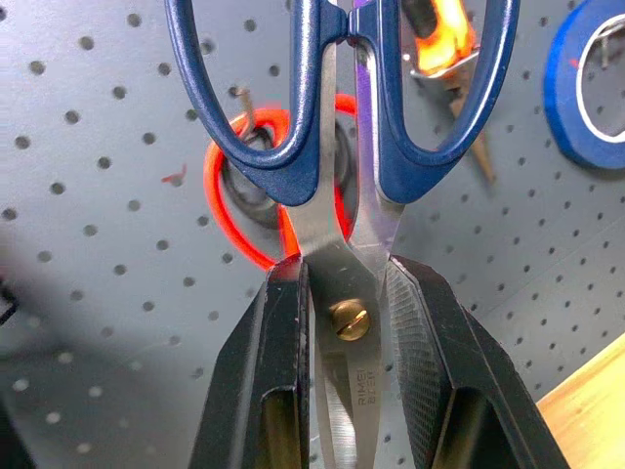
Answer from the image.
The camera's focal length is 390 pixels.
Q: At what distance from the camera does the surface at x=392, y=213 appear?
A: 9.2 centimeters
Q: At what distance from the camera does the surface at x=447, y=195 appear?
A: 23.8 centimeters
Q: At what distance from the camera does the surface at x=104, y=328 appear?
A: 21.8 centimeters
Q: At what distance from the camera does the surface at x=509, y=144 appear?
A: 24.4 centimeters
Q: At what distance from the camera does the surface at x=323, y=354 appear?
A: 10.2 centimeters
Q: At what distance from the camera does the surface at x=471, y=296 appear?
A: 25.9 centimeters
